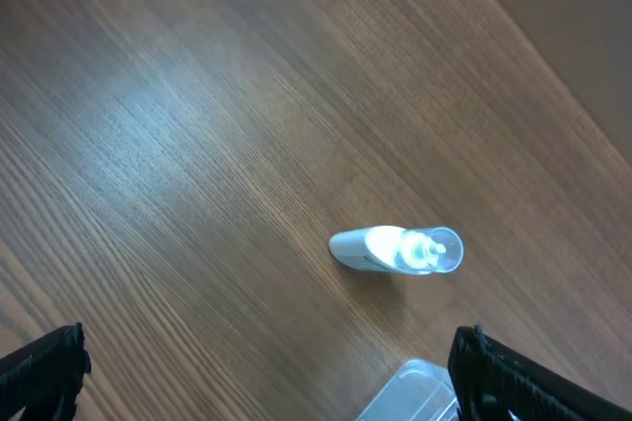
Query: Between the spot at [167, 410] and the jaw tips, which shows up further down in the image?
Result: the spot at [167, 410]
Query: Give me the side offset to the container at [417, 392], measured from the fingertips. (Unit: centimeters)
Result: 14.5 cm right
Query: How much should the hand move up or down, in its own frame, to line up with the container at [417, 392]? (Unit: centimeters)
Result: 25.3 cm down
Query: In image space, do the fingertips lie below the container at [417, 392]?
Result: no
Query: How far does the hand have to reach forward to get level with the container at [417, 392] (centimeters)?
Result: 18.5 cm
